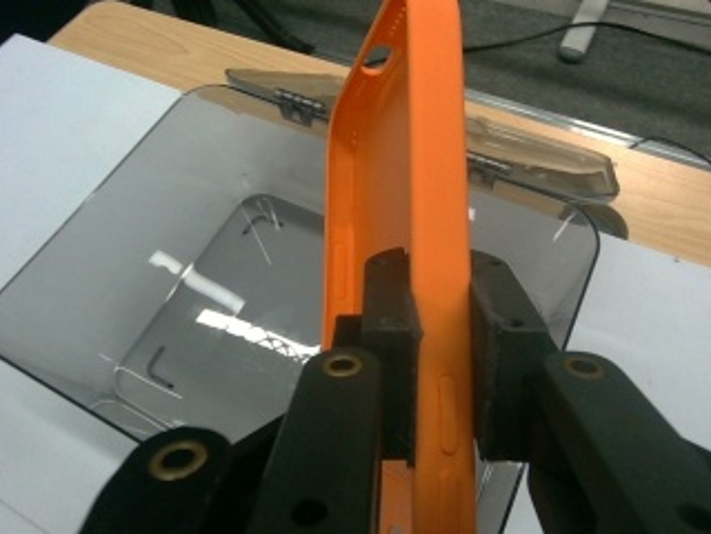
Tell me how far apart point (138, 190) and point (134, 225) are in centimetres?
2.1

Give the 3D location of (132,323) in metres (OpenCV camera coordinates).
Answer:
(-0.138, 0.035, 0.307)

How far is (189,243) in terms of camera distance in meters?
0.33

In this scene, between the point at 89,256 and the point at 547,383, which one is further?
the point at 89,256

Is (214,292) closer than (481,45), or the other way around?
(214,292)

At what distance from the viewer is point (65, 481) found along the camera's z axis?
0.28m

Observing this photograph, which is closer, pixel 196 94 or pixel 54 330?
pixel 54 330

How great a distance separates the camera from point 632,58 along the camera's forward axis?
1.24 meters

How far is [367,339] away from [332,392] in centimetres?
1.4

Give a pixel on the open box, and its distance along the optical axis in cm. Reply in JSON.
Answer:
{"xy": [241, 292], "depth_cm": 31.7}

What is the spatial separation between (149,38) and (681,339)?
1.716 feet

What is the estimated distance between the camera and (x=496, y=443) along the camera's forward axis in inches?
3.05

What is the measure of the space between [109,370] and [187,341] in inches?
1.83

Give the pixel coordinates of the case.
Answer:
[396, 190]

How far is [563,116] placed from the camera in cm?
116.7

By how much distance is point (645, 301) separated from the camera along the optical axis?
28.5cm

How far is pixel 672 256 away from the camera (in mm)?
296

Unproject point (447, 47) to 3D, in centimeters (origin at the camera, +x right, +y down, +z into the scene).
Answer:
(2.0, -4.7, 10.3)

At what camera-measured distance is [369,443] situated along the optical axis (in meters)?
0.06
